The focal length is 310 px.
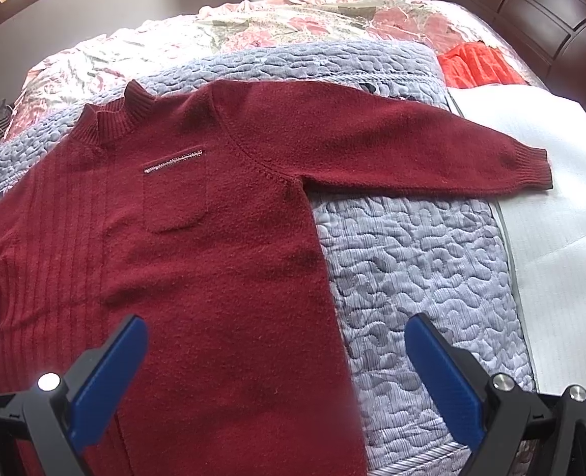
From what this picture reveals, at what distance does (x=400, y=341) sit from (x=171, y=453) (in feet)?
0.863

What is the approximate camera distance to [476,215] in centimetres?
36.6

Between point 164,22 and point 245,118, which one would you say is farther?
point 164,22

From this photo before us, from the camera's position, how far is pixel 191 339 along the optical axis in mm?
296

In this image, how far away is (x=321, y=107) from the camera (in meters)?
0.387

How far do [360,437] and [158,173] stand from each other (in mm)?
389

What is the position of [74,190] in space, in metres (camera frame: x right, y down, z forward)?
(-0.321, -0.070, 0.378)

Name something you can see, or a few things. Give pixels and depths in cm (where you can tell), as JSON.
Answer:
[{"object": "white sheet", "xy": [581, 223]}, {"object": "grey-blue quilt", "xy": [418, 264], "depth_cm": 33.4}]

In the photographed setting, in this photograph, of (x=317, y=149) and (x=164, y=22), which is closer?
(x=317, y=149)

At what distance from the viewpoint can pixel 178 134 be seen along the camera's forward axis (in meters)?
0.393

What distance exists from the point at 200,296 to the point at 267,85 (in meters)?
0.291

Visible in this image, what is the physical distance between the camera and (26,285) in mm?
313

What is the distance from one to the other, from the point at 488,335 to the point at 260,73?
467 millimetres

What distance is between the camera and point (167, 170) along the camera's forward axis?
0.379 meters

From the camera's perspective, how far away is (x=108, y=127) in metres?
0.394

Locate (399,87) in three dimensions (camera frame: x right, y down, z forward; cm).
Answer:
(16.1, -22.0, 40.8)

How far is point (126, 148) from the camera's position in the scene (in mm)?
394

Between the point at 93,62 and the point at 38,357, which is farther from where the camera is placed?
the point at 93,62
